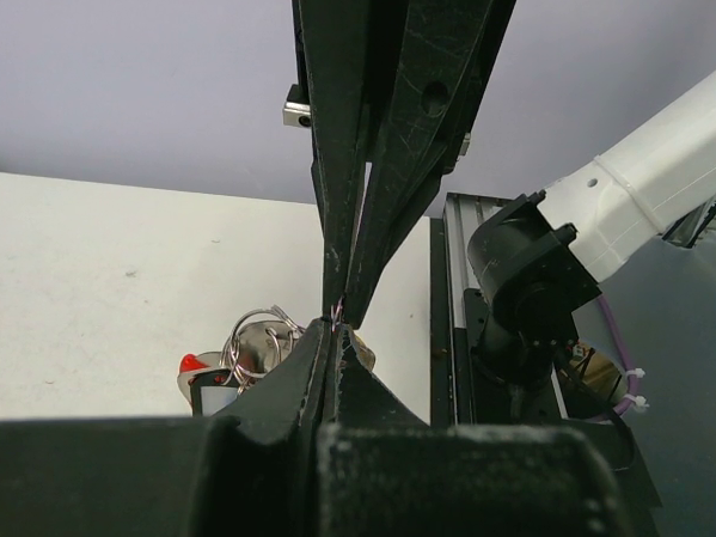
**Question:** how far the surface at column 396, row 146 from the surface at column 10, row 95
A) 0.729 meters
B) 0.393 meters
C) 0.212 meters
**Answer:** A) 0.729 meters

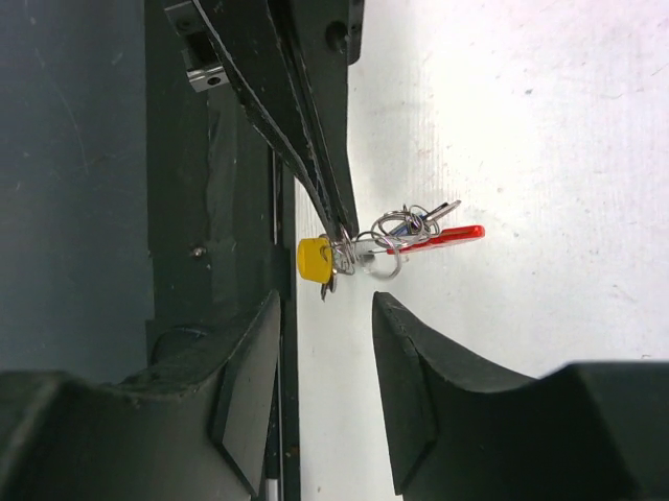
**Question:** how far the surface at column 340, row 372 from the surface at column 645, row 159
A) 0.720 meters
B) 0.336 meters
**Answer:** B) 0.336 meters

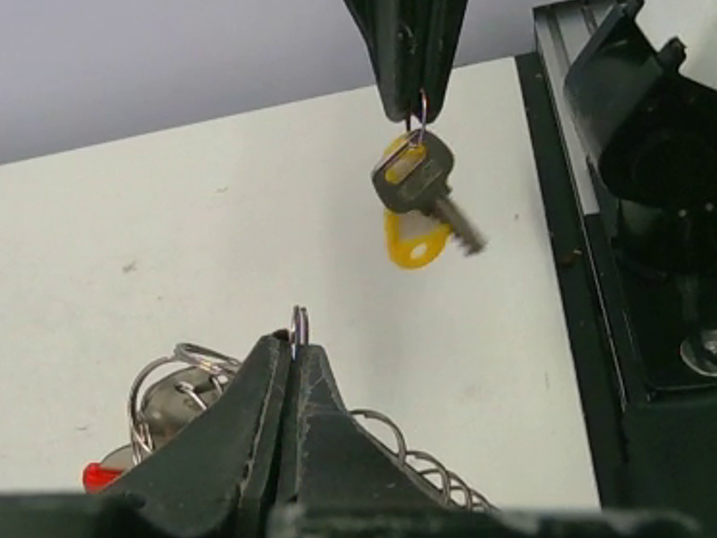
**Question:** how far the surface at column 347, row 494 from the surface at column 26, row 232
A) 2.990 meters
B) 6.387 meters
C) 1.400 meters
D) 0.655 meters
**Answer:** D) 0.655 meters

